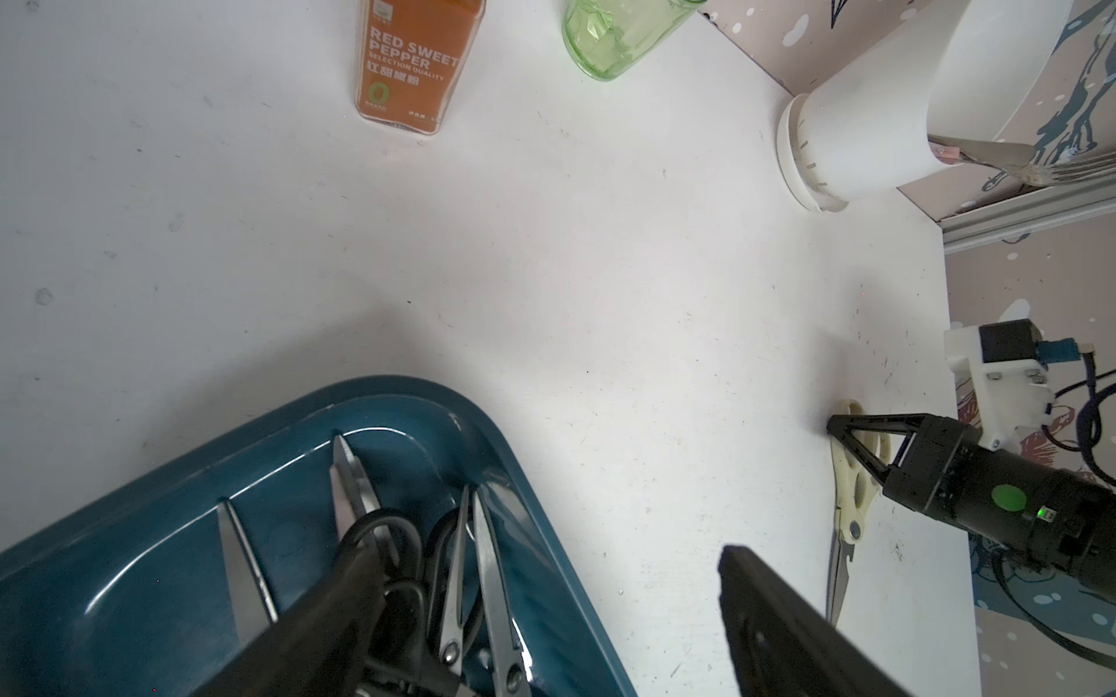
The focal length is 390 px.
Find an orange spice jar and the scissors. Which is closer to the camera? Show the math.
Orange spice jar: at (416, 37), depth ≈ 15.7 cm
Scissors: at (858, 487), depth ≈ 37.4 cm
Compare the depths: 15.7 < 37.4
Closer to the camera: orange spice jar
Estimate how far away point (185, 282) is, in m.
0.162
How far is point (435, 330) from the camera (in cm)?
20.9
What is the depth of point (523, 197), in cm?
24.6
